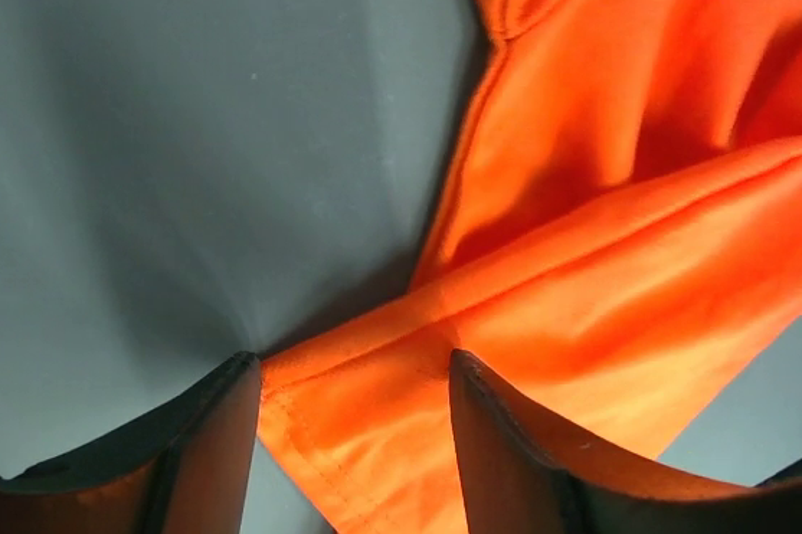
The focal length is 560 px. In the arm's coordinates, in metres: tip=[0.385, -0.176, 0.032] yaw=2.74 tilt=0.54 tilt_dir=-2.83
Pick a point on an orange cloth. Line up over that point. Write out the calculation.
Orange cloth: at (611, 256)
Where the gripper would land: (348, 359)
Offset right in the picture ≈ 0.074 m
Offset up in the picture ≈ 0.021 m
Picture right, in the arm's axes = (cos(yaw), sin(yaw)) = (cos(2.74), sin(2.74)) = (-0.920, 0.391)
Picture up, in the arm's axes = (-sin(yaw), cos(yaw)) = (-0.391, -0.920)
Move = offset right × picture right + offset up × picture up = 0.074 × (-0.920, 0.391) + 0.021 × (-0.391, -0.920) = (-0.076, 0.010) m
Goal = tip + move = (0.385, -0.176) + (-0.076, 0.010) = (0.309, -0.166) m
Distance to move = √((-0.076)² + 0.010²) = 0.077 m
Lined up to begin with (within 0.02 m)? 0.077 ≥ 0.02, so no
